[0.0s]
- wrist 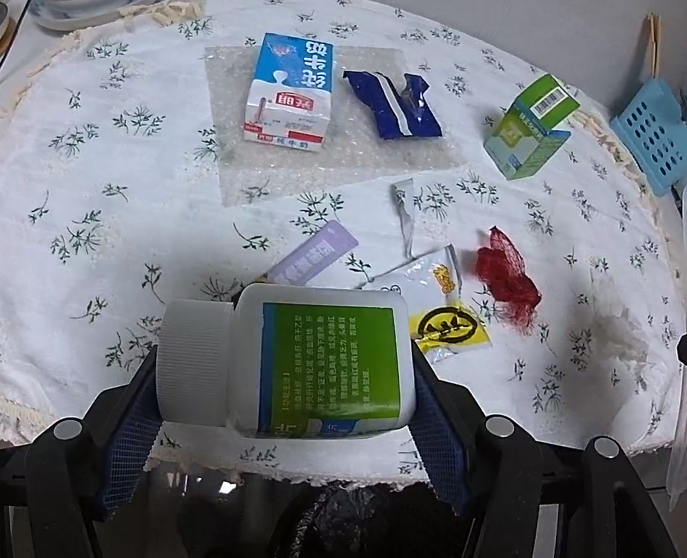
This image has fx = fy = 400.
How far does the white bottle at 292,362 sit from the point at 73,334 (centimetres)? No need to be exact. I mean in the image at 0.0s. 20 centimeters
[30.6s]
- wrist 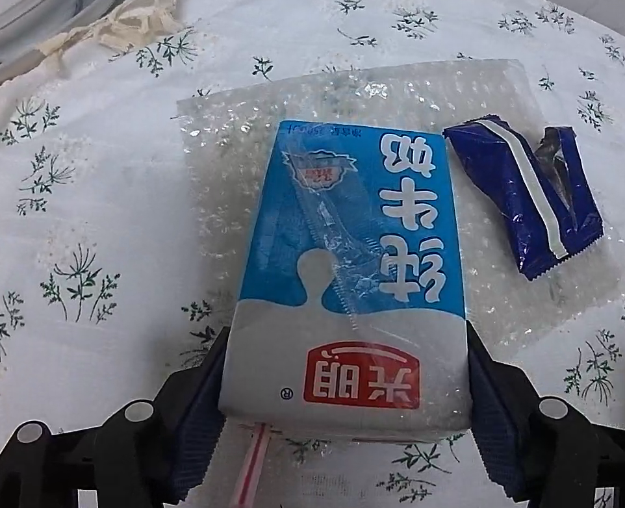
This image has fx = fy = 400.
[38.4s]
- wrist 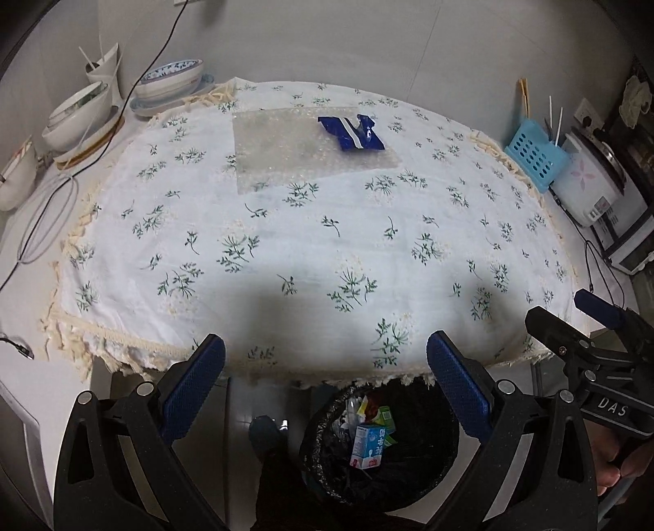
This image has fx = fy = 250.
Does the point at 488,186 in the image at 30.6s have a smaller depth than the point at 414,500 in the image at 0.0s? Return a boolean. true
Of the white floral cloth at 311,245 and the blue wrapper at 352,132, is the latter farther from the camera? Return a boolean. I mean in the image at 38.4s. true
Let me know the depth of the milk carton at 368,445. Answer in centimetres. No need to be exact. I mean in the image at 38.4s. 46 centimeters
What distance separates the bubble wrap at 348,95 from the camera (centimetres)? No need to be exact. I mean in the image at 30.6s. 22 centimeters
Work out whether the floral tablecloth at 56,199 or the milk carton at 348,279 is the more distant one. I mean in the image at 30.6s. the floral tablecloth
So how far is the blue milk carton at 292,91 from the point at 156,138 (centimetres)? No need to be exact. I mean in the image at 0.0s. 12 centimeters
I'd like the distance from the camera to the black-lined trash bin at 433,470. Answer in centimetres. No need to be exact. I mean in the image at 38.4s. 34 centimeters
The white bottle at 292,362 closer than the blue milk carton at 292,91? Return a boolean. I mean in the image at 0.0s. true
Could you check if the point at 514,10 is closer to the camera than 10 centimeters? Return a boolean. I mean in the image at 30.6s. false
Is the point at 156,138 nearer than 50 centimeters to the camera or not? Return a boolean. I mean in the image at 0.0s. true
